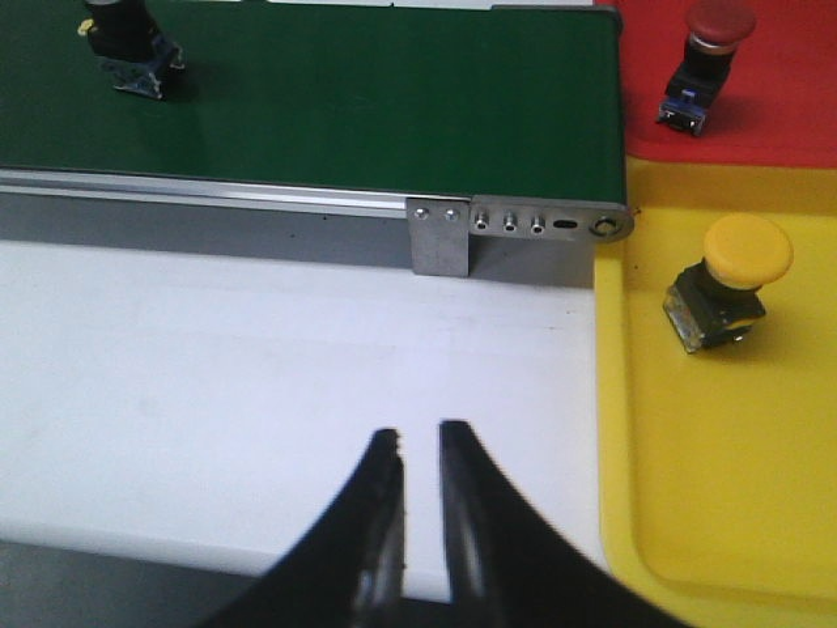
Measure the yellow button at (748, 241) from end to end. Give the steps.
Physical size: about 3.5 cm
Opposite edges: (748, 215), (748, 288)
Size in the image = 288 - 215 = 73 px
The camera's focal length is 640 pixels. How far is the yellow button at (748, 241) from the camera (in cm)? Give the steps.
Depth = focal length * physical size / size in the image = 640 * 3.5 / 73 = 30.7 cm
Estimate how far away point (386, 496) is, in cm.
8.8
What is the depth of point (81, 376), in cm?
36.1
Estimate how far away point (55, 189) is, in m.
0.357
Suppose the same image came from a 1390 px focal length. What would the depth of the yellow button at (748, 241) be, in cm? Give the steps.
Depth = focal length * physical size / size in the image = 1390 * 3.5 / 73 = 66.6 cm
